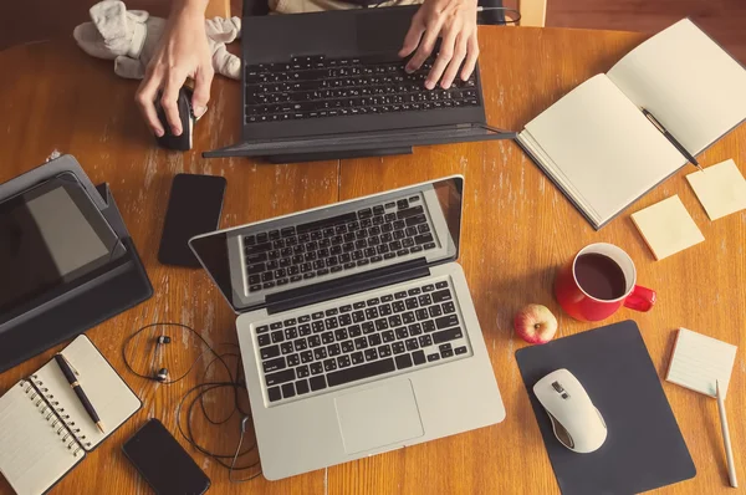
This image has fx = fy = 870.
**who is bigger, the black laptop at <346, 91> or the silver laptop keyboard at <359, 341>?**
The black laptop.

**Ignore everything else; how wide is the silver laptop at <356, 326>?**
324 mm.

**What distance separates the black laptop keyboard at <345, 88> from the camera?**
1223 mm.

**How far into the scene is the black laptop at <346, 91>, counting from the camera?**
1222 mm.

**I need the actual distance from the silver laptop keyboard at <359, 341> to the black laptop keyboard at <345, 88>, not the on-screen one.**
359 mm.

**How long is the black laptop keyboard at <345, 88>, measured along its longest visible side?**
323 mm.

